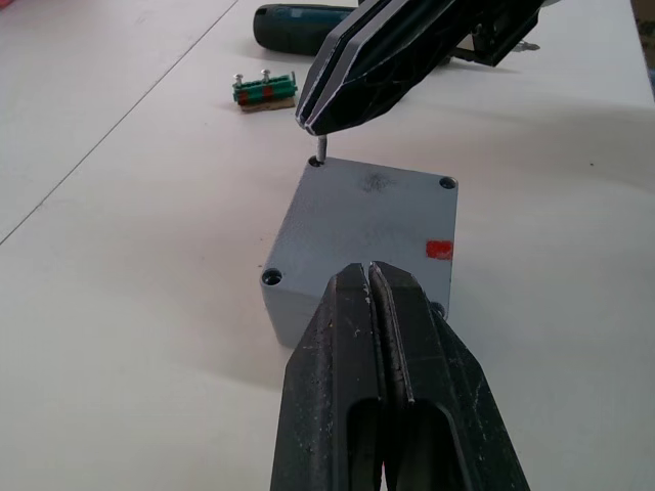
more remote of the surface at (x=307, y=268) and the surface at (x=219, y=369) ... the surface at (x=219, y=369)
sensor-to-surface at (x=335, y=220) distance ... 17.1 centimetres
the surface at (x=38, y=173) camera range ... 28.3 centimetres
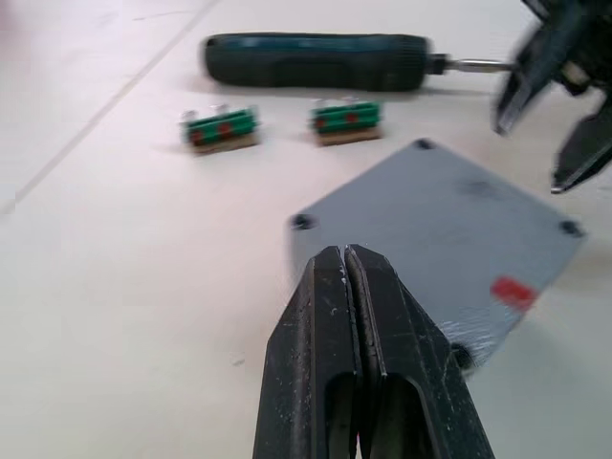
more remote of the surface at (x=236, y=173) and the surface at (x=295, y=354) ... the surface at (x=236, y=173)
sensor-to-surface at (x=73, y=145) distance ... 25.7 centimetres
the surface at (x=408, y=340) camera range ... 6.1 centimetres
